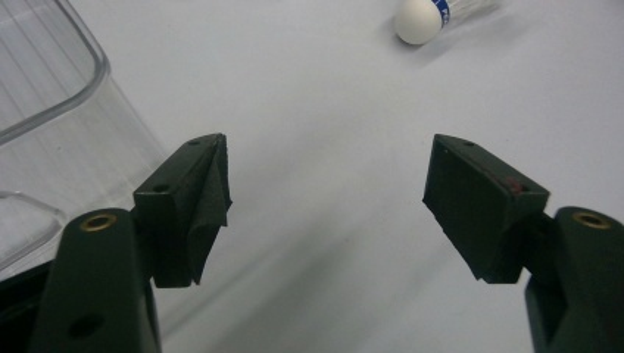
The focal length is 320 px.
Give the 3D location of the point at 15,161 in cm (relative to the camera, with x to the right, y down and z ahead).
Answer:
(-13.6, -0.7, 14.5)

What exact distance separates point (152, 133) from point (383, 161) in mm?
115

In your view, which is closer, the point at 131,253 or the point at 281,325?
the point at 131,253

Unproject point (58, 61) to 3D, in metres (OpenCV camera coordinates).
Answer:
(-0.135, -0.061, 0.168)

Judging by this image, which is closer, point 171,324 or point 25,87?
point 171,324

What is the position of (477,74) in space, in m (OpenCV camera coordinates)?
(0.095, -0.059, 0.183)

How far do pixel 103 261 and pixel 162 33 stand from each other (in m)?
0.16

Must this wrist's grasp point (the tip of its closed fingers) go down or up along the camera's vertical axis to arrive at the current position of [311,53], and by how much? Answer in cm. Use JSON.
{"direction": "up", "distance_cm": 6.6}

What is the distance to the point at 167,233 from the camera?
0.07 m

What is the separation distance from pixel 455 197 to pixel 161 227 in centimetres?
8.0

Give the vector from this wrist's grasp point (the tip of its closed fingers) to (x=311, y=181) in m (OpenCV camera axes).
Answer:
(-0.005, 0.007, 0.045)

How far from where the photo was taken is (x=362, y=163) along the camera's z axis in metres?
0.16

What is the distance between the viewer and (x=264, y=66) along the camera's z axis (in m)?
0.18

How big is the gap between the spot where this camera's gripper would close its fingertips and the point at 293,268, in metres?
0.06

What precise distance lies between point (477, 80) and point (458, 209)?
0.12 meters

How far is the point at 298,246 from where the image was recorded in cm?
14.1

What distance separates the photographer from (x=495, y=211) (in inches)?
3.06

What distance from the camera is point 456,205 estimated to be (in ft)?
0.30

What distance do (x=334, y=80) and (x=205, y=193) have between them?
112 mm

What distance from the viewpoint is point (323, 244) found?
5.59 inches

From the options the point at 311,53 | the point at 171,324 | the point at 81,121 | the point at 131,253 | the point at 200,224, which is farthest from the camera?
the point at 311,53

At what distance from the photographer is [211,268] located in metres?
0.14

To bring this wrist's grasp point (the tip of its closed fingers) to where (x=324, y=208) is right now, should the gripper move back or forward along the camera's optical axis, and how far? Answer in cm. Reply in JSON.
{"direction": "forward", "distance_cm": 4.1}

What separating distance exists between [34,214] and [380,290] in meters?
0.15

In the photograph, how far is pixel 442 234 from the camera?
147 mm

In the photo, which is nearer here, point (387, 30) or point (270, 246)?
point (270, 246)

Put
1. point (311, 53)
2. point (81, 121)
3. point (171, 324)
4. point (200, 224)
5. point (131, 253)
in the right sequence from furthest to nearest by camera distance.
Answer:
1. point (311, 53)
2. point (81, 121)
3. point (171, 324)
4. point (200, 224)
5. point (131, 253)
